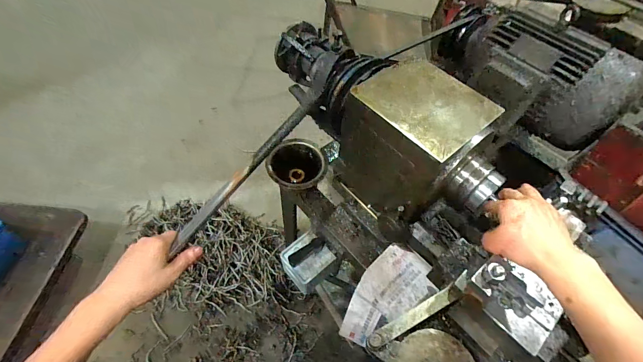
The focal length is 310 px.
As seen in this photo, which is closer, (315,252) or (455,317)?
(455,317)

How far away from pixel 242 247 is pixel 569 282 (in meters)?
1.148

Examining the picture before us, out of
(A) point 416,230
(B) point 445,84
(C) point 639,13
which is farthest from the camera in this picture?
(C) point 639,13

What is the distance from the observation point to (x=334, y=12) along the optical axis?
180.6 cm

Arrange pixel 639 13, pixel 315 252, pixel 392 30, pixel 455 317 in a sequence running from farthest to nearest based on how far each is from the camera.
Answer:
pixel 392 30, pixel 639 13, pixel 315 252, pixel 455 317

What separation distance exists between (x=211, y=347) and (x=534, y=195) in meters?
1.190

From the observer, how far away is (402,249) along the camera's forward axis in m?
0.614

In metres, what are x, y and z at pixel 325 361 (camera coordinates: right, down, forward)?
(0.015, 0.664, 1.153)

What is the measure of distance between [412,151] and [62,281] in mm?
1494

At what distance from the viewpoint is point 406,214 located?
0.511 m

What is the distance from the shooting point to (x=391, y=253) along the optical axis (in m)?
0.619

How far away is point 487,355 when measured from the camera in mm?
398

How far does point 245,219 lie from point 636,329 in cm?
126.9

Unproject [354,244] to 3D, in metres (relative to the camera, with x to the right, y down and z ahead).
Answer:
(0.069, 0.135, 0.660)

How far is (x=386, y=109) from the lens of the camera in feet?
1.455

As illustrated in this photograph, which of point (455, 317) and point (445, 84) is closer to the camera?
point (455, 317)

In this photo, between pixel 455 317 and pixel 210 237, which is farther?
pixel 210 237

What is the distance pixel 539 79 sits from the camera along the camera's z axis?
1.876 ft

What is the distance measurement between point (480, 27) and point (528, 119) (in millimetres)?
229

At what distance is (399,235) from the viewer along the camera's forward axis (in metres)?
0.540

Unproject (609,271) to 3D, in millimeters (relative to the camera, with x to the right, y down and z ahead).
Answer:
(546, 172, 594)

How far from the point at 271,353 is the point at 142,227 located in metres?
0.789

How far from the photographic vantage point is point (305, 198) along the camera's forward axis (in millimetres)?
714
